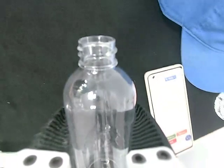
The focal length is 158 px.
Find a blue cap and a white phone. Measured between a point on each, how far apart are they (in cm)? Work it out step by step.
Blue cap: pixel (199, 38), depth ~ 27.6 cm
White phone: pixel (168, 105), depth ~ 27.2 cm
Difference across the image ~ 12.8 cm
Depth difference = 27.6 - 27.2 = 0.4 cm
Total distance = sqrt(difference across the image**2 + depth difference**2) = sqrt(12.8**2 + 0.4**2) = 12.8 cm
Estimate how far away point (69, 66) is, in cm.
22.2
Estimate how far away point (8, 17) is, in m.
0.198
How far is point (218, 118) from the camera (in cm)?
30.8
